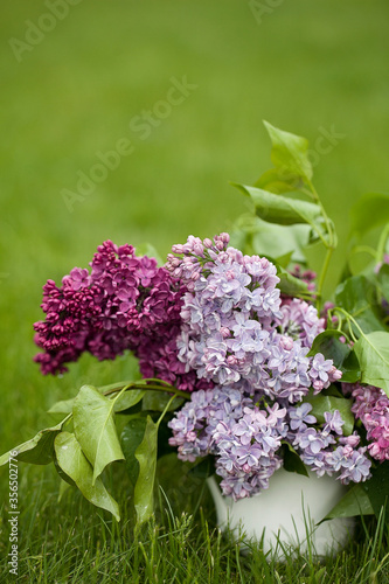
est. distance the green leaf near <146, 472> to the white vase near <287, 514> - 14.9 centimetres
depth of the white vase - 102.8 centimetres
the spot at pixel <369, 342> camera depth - 98.7 centimetres
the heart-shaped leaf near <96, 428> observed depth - 95.5 centimetres
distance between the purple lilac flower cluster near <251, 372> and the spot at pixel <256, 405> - 3.2 centimetres
